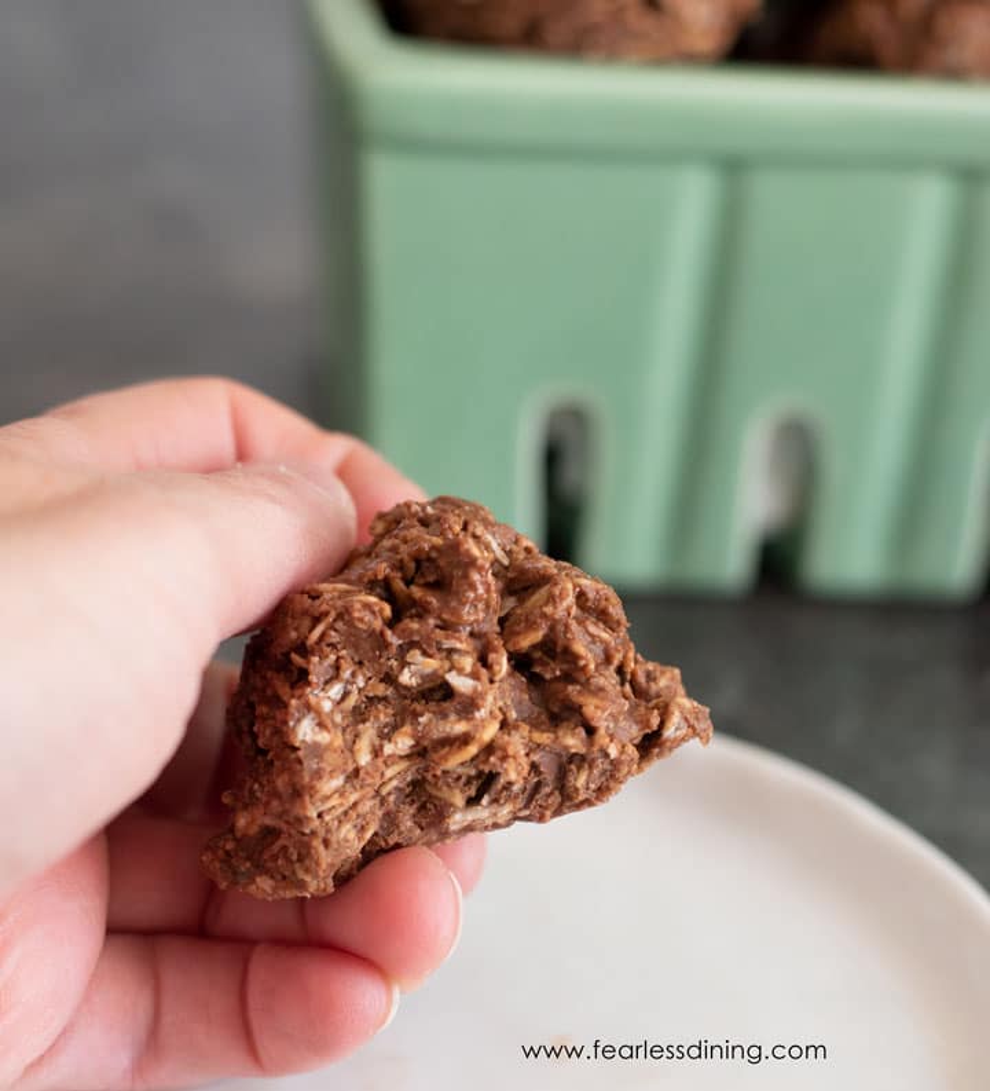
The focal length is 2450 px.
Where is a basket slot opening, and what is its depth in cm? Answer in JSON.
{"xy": [783, 500], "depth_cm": 39.4}
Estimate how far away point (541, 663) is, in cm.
24.8
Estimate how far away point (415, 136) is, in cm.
34.2
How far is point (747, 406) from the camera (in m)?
0.37
